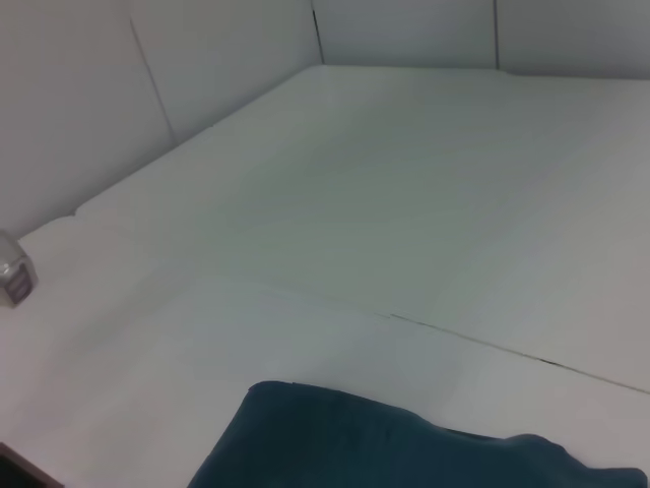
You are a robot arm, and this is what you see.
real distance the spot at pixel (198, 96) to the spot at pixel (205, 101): 2 cm
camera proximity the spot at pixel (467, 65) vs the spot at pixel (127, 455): the spot at pixel (127, 455)
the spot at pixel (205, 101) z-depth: 106 cm
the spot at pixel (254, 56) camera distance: 112 cm
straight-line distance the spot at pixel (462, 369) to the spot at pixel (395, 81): 67 cm
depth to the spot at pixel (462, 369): 50 cm
